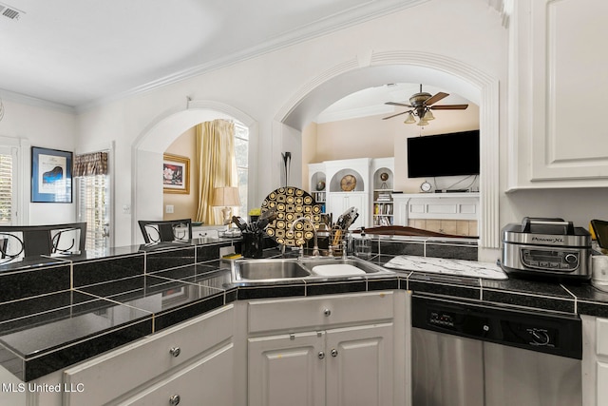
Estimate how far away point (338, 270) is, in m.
1.825
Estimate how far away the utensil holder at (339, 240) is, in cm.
206.8
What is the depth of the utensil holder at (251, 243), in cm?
203.5
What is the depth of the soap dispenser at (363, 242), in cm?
207.4
